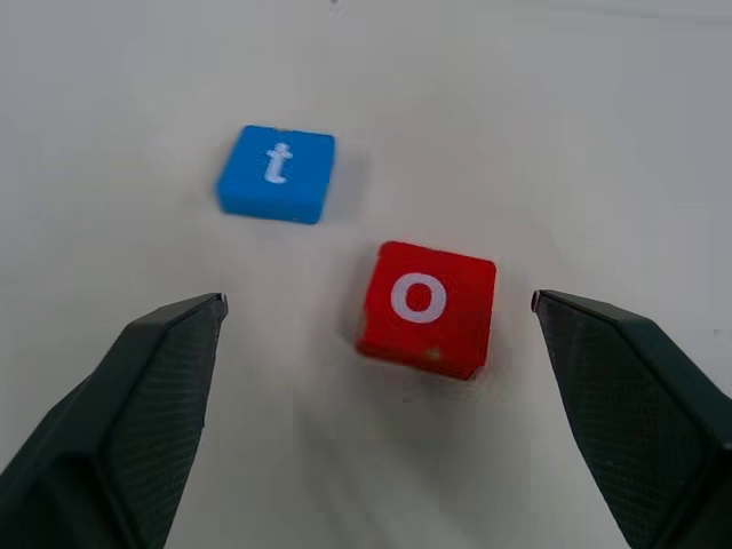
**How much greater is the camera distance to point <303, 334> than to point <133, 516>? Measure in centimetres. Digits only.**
6.0

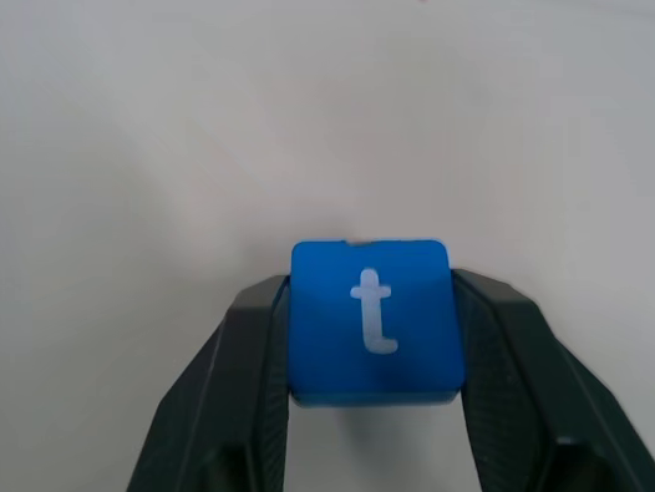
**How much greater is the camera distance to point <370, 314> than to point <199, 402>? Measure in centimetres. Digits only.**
2.7

